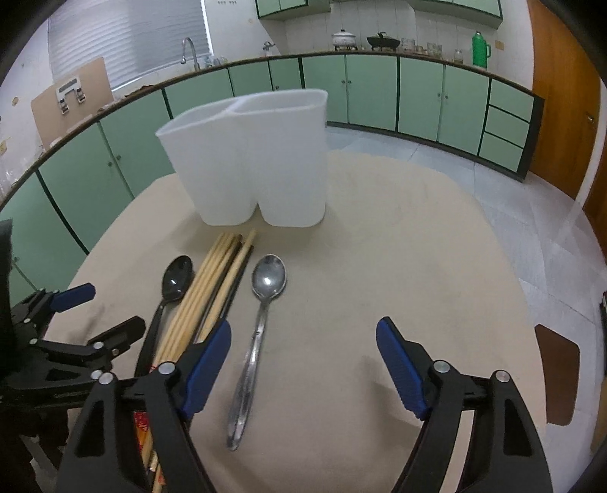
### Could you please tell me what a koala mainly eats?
A koala mainly eats eucalyptus leaves.

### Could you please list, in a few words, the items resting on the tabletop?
Two spoons, chopsticks, white two-part container

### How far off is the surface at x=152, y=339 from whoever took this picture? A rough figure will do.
16 cm

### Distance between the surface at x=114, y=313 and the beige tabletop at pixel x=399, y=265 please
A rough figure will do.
29 cm

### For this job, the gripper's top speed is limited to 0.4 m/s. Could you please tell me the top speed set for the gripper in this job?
The gripper's top speed is set at 0.4 m/s.

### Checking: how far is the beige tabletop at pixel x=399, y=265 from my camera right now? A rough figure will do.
19 cm

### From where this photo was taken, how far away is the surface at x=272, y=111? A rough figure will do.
13 cm

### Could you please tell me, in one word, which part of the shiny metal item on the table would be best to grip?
Handle

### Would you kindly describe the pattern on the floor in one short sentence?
The floor has a pattern of pale tiles with visible joint lines.

